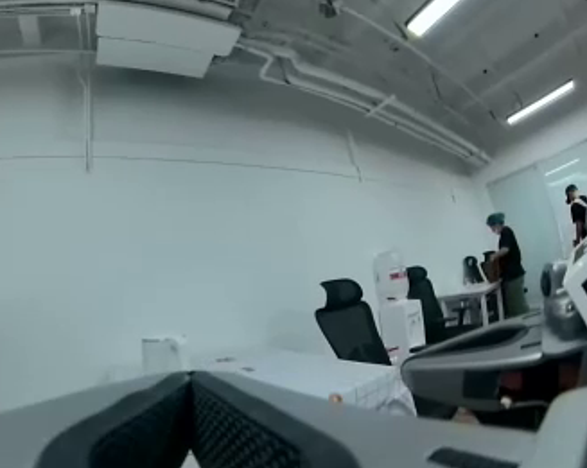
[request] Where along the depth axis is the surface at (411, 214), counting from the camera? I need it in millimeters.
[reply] 3332
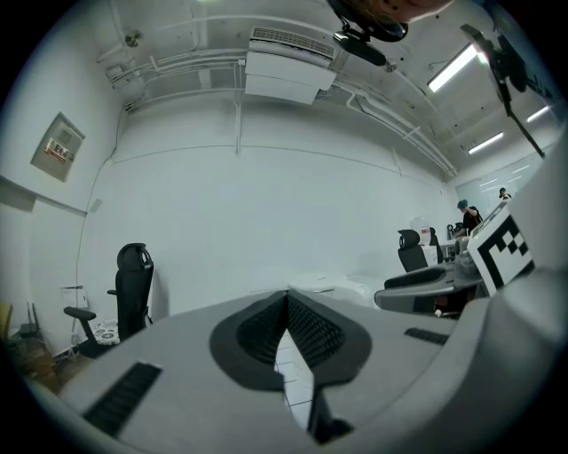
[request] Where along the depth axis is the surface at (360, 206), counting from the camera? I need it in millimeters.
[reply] 1359
